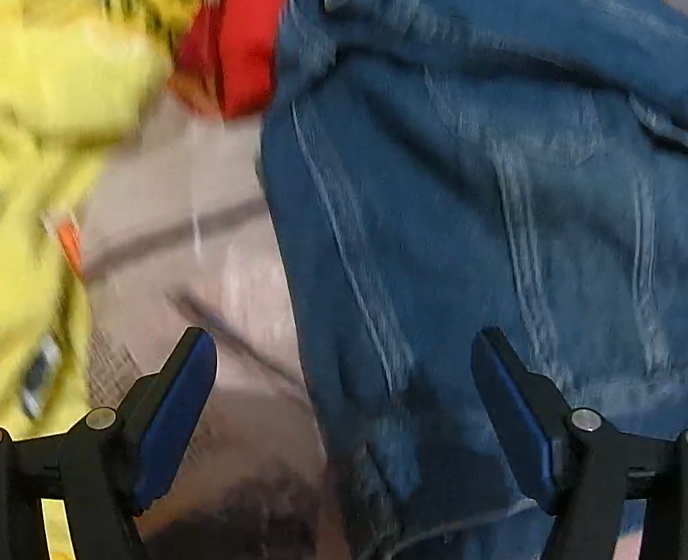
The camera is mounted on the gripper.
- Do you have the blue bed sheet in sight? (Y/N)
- N
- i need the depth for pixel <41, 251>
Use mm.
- 171 millimetres
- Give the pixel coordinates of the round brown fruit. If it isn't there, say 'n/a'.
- n/a
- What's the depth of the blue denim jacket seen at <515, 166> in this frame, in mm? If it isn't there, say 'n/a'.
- 177 millimetres
